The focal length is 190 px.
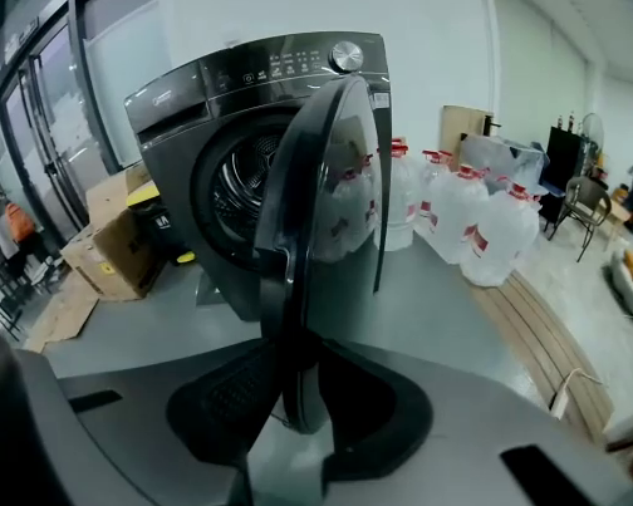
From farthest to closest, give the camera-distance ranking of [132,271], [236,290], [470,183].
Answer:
[132,271]
[470,183]
[236,290]

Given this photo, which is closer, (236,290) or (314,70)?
(314,70)

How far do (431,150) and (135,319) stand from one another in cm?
221.4

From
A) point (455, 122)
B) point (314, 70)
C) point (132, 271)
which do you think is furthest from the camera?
point (455, 122)

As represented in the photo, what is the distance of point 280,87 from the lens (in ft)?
0.911

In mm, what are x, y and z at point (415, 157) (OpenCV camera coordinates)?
(726, -687, 1213)

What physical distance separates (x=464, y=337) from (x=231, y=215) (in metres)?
0.912

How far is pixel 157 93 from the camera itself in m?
0.229

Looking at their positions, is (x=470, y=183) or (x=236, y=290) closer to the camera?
(x=236, y=290)

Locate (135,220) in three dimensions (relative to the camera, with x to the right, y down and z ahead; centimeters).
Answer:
(-110.1, -19.1, 86.0)

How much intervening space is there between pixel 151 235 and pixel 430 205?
160.0 centimetres

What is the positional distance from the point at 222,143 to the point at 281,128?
0.127 meters

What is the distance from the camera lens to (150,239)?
0.989 meters

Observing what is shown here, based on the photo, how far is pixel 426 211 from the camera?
97.7cm

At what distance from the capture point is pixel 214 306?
0.803 meters

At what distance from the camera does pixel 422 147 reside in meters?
1.175

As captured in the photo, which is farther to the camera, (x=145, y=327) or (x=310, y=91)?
(x=145, y=327)

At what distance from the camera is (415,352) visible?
602 mm

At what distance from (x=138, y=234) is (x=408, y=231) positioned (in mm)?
1572

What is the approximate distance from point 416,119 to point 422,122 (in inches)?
2.24

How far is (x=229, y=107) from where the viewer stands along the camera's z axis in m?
0.283

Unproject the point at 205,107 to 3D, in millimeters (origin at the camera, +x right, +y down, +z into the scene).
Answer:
(-211, -281, 272)

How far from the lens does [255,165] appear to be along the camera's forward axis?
402mm
